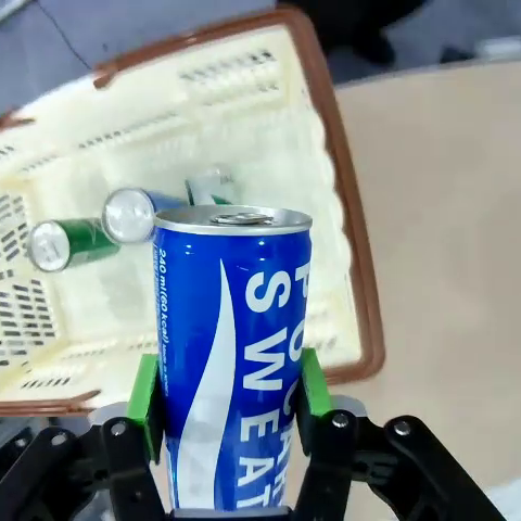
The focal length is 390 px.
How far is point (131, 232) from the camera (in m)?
0.337
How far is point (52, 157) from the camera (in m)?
0.414
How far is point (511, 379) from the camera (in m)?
0.421
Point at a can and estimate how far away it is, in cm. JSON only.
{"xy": [231, 359], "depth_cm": 11.0}
